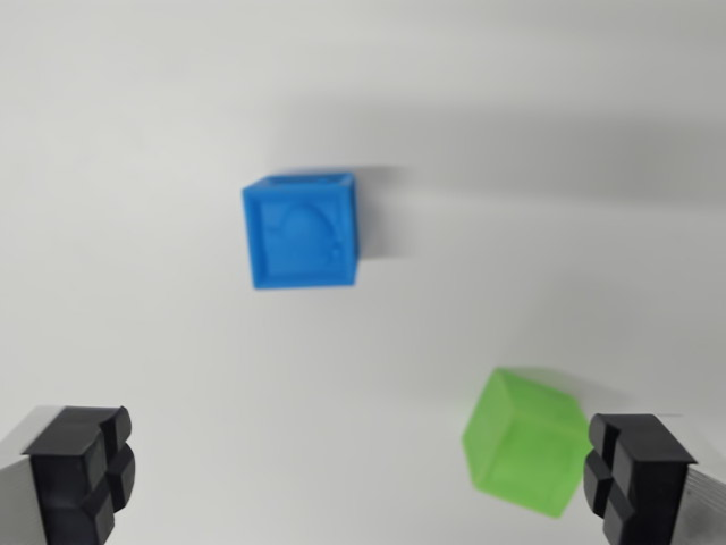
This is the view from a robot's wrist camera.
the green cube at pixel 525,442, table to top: 5.3 cm
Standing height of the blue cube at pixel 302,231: 5.1 cm
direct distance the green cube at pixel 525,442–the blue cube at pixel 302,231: 16.8 cm
